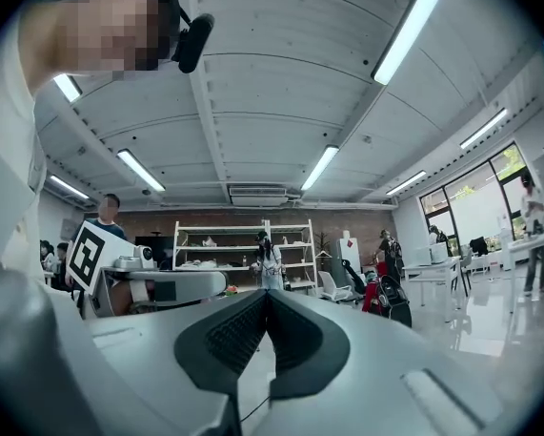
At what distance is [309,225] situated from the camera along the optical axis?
125.45 inches

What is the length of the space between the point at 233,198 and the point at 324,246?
2609 millimetres

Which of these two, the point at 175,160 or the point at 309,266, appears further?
the point at 309,266

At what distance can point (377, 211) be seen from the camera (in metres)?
4.53

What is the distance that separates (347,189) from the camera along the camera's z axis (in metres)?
3.77

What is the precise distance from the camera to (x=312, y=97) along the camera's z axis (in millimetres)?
1419

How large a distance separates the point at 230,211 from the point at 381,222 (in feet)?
16.56

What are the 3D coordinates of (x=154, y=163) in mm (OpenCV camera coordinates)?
(-2220, -1040, 2204)

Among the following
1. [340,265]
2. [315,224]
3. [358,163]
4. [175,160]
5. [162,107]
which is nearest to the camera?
[162,107]

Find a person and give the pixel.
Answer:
(267, 259)

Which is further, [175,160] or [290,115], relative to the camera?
[175,160]

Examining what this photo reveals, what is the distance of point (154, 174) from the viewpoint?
2.50 m

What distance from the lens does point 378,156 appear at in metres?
2.43

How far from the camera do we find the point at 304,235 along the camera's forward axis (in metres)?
3.70

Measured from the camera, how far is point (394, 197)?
4276 millimetres

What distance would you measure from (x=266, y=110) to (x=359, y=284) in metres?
3.39

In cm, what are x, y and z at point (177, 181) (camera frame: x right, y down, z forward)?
(-215.2, -83.4, 291.3)

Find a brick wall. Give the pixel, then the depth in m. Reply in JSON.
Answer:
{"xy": [206, 222], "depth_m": 3.558}

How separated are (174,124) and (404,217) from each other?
6.67 m
